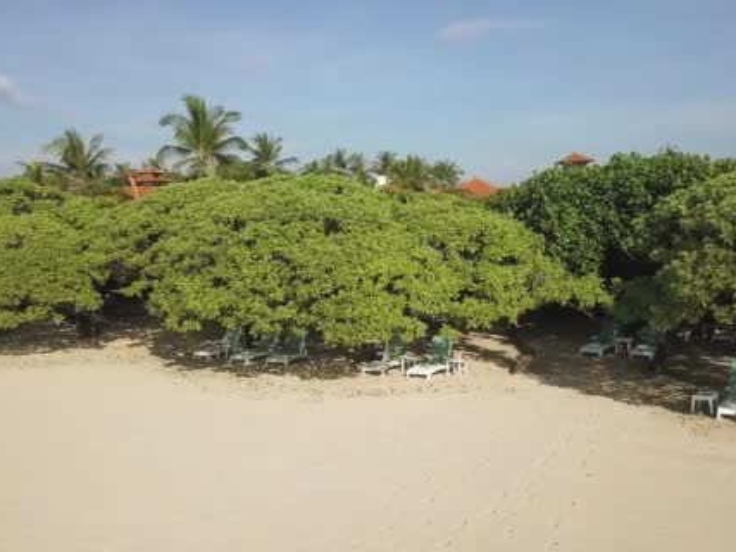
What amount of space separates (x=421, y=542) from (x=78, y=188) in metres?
34.3

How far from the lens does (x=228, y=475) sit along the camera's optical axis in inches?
354

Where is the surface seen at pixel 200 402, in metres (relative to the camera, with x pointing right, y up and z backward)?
(-3.10, -2.36, -12.96)

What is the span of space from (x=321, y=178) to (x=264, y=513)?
423 inches

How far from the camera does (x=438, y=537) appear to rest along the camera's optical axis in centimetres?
697

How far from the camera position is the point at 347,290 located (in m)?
13.7

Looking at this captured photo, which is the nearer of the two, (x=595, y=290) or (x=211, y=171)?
(x=595, y=290)

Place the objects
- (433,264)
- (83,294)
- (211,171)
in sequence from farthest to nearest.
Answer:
1. (211,171)
2. (83,294)
3. (433,264)

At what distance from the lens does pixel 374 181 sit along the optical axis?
143ft

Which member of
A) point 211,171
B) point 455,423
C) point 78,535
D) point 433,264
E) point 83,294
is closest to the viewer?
point 78,535

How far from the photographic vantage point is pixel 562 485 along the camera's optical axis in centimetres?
824

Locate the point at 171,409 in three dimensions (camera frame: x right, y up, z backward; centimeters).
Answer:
(-350, -239, -1247)

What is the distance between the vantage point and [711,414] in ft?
36.3

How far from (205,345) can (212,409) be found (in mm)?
5676

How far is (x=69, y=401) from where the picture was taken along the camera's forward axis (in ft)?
43.6

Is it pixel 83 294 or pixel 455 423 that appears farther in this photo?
pixel 83 294

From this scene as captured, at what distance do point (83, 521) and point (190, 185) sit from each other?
13094 mm

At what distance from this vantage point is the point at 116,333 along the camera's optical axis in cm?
2072

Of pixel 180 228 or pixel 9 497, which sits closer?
pixel 9 497

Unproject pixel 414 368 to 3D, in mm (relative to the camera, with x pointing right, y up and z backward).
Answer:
(996, -1961, -14537)

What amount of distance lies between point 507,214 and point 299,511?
38.2 feet

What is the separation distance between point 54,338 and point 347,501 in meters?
15.0

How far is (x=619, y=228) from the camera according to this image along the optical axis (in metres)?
15.7
